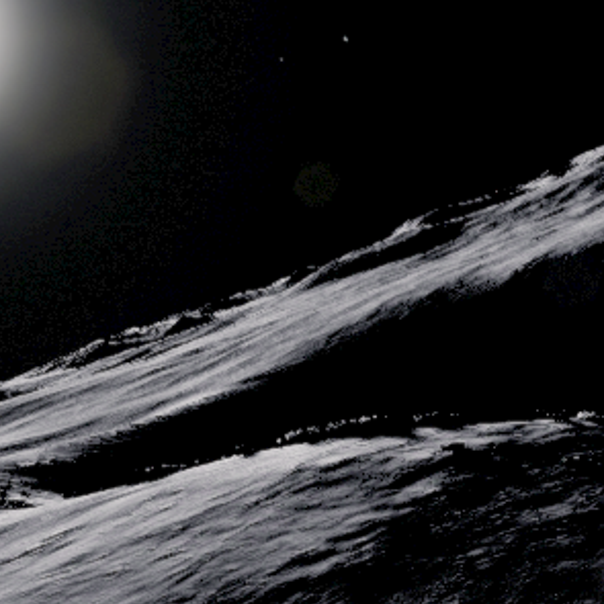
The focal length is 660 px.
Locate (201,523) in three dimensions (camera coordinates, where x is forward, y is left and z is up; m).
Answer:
(19.61, 2.44, -5.90)

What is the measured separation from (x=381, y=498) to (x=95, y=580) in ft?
23.6

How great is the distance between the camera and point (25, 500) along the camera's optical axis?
56.3 meters

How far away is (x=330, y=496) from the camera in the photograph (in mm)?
18624

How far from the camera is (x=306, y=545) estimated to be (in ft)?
52.9

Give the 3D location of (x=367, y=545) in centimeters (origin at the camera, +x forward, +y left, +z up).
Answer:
(1525, -163, -532)

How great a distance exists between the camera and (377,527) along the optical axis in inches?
631

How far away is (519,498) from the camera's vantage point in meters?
16.0

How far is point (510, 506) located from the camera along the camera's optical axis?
1570 cm

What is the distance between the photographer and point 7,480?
2494 inches

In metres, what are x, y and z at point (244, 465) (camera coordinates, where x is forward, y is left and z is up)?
(24.75, 1.69, -5.61)

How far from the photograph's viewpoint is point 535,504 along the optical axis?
15.6 m

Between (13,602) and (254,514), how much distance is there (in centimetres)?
598

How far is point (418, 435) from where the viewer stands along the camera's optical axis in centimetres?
2280
